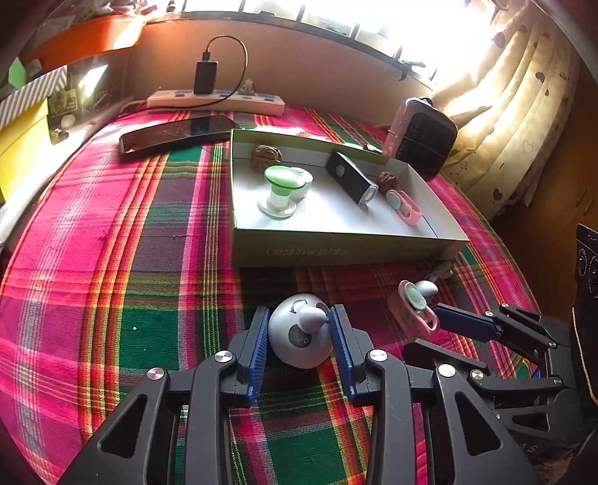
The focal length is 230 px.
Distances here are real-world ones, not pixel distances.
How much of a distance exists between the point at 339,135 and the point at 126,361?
444 millimetres

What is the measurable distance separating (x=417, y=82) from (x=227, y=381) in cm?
74.5

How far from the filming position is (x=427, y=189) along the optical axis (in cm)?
25.7

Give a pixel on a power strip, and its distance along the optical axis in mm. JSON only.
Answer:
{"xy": [216, 103], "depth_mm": 317}

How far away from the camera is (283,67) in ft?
1.34

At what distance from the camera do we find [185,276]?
132 mm

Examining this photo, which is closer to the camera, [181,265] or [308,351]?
[308,351]

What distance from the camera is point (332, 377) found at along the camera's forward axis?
11.8 centimetres

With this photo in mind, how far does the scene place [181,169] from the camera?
19.6cm

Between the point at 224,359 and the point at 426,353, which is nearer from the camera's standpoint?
the point at 224,359

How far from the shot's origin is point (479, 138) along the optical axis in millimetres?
479

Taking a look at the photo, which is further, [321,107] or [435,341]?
[321,107]

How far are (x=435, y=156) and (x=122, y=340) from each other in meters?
0.45

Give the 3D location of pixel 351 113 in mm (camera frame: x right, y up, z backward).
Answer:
(140, 375, -523)

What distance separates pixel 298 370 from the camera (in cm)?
11.6

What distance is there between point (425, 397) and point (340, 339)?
0.142ft

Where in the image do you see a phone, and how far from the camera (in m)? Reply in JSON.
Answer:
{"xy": [175, 133], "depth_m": 0.223}

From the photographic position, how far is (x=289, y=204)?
0.20 metres

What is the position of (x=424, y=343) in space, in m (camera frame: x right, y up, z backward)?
(0.071, -0.050, -0.109)

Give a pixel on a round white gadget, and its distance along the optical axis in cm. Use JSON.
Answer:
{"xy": [299, 340], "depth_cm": 10.6}
